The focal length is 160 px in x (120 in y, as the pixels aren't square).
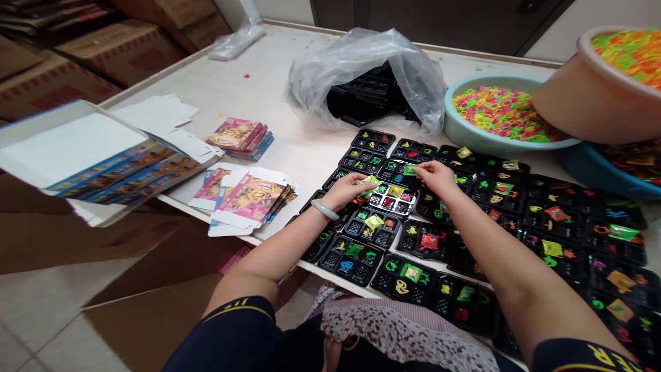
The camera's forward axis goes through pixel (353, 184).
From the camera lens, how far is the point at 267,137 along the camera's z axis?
0.495 meters

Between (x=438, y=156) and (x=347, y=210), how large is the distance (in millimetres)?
324

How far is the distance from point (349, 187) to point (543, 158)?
21.10 inches

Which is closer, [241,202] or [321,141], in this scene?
[241,202]

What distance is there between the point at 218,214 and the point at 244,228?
79 millimetres

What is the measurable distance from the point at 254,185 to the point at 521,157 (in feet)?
2.314

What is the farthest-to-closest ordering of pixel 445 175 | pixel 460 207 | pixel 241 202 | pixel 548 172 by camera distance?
pixel 548 172 → pixel 241 202 → pixel 445 175 → pixel 460 207

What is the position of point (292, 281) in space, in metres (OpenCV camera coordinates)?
(-0.319, 0.670, 0.860)

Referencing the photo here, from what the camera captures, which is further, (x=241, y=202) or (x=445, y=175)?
(x=241, y=202)

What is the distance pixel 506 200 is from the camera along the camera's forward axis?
404 mm

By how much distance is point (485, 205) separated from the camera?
0.404m

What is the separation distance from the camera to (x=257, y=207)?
0.380 m

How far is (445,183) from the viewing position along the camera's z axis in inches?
12.78

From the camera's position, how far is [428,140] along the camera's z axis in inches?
19.68

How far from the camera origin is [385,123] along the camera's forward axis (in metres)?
0.512

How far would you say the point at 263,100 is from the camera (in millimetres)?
621

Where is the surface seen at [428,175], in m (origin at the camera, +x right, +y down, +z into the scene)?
(0.160, -0.024, 0.349)

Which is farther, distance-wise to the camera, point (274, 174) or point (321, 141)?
point (321, 141)

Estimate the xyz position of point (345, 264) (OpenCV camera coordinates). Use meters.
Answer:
(-0.015, 0.225, 0.347)

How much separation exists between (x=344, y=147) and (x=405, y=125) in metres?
0.202

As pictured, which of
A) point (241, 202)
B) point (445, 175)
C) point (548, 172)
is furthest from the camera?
point (548, 172)

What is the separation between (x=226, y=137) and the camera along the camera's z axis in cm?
42.4

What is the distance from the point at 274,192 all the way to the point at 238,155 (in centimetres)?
22.4
